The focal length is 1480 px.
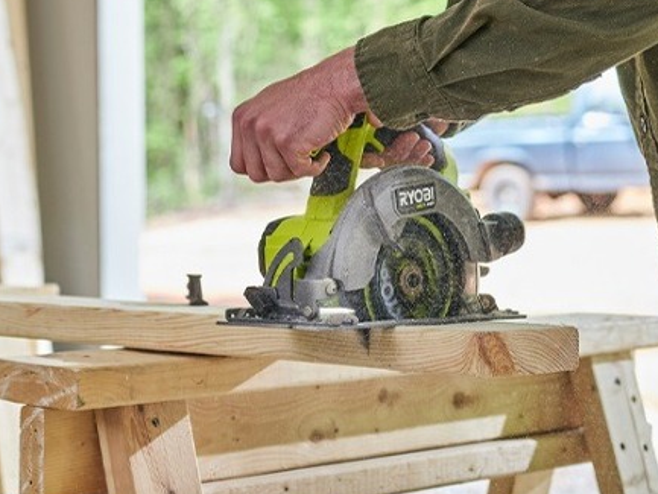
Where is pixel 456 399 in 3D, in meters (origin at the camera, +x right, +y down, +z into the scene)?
(0.19, 0.23, 2.25)

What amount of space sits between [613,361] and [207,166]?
1262 centimetres

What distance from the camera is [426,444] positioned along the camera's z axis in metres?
2.22

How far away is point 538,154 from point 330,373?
7118 millimetres

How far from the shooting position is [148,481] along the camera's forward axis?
73.4 inches

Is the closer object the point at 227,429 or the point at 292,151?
the point at 292,151

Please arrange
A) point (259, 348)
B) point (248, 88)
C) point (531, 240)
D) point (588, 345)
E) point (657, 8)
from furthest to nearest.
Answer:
point (248, 88) > point (531, 240) > point (588, 345) > point (259, 348) > point (657, 8)

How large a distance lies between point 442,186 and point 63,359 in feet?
1.74

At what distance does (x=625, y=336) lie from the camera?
2381mm

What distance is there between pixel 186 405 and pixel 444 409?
0.48 metres

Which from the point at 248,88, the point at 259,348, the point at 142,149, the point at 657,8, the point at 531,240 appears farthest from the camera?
the point at 248,88

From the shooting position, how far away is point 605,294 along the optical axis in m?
9.34

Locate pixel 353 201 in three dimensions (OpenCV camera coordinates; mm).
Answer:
(29, -55, 1771)

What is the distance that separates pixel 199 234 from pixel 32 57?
9063mm

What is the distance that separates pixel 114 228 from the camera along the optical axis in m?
4.77

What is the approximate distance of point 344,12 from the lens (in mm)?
14716

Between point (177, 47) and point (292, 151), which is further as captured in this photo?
point (177, 47)

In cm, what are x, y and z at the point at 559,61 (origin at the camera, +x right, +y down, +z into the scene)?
(25, -20, 157)

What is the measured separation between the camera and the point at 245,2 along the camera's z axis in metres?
14.9

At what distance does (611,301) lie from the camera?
906cm

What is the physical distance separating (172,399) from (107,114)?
2.95 metres

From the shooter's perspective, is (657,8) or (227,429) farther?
(227,429)

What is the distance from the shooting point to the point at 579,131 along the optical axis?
8578 millimetres
